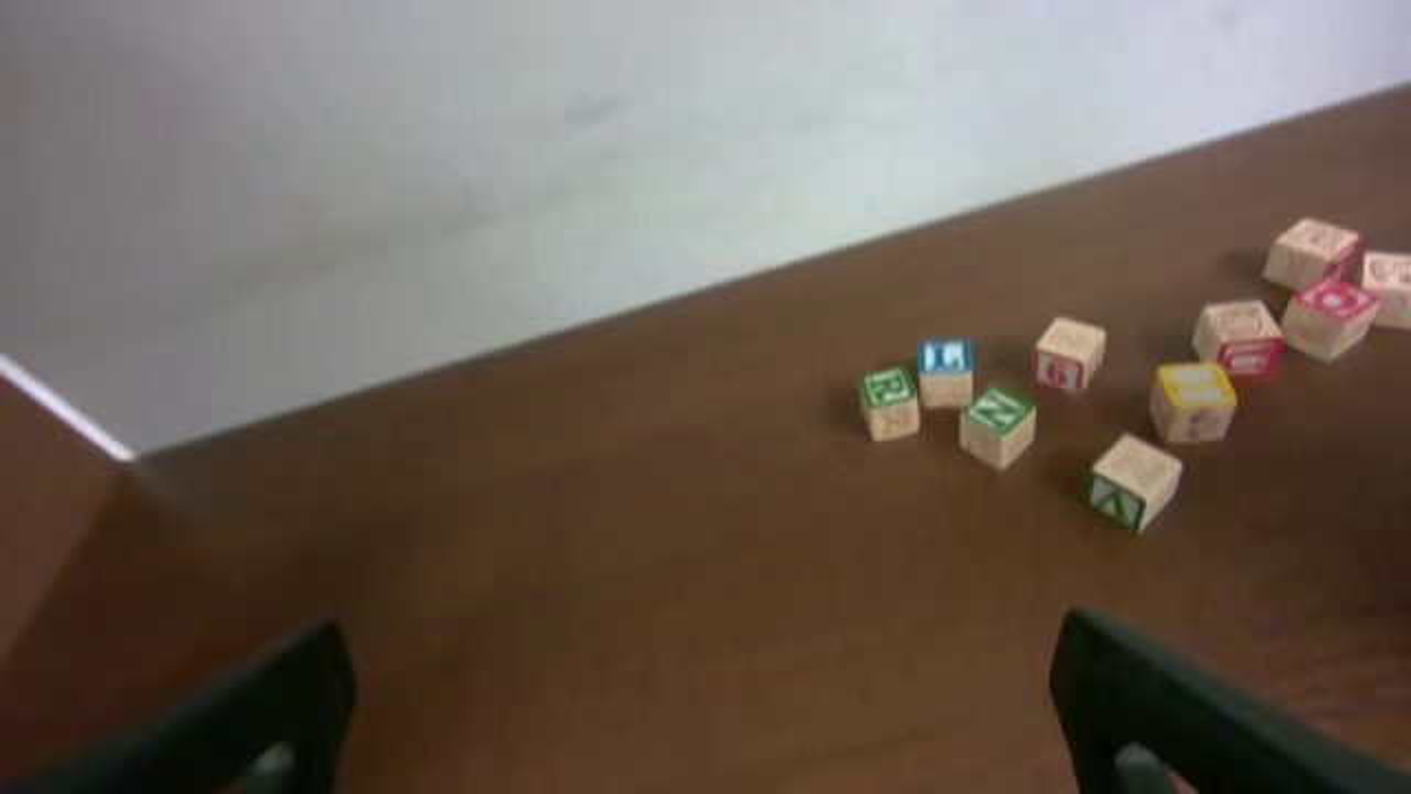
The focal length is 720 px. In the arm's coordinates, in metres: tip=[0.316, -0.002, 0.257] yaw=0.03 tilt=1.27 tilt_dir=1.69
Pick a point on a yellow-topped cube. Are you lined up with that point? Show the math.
Yellow-topped cube: pixel (1193, 393)
Going straight down, the gripper lands: below the picture
Error right in the picture ≈ 0.207 m
Error up in the picture ≈ 0.230 m
Picture right, in the arm's axes = (cos(yaw), sin(yaw)) = (cos(0.03), sin(0.03)) = (1.000, 0.030)
Picture up, in the arm's axes = (-sin(yaw), cos(yaw)) = (-0.030, 1.000)
Move = error right × picture right + error up × picture up = 0.207 × (1.000, 0.030) + 0.230 × (-0.030, 1.000) = (0.200, 0.236) m
Goal = tip + move = (0.316, -0.002) + (0.200, 0.236) = (0.516, 0.234) m
Length of the move = √(0.200² + 0.236²) = 0.309 m
Lined up (within 0.02 m)? 0.309 ≥ 0.02, so no
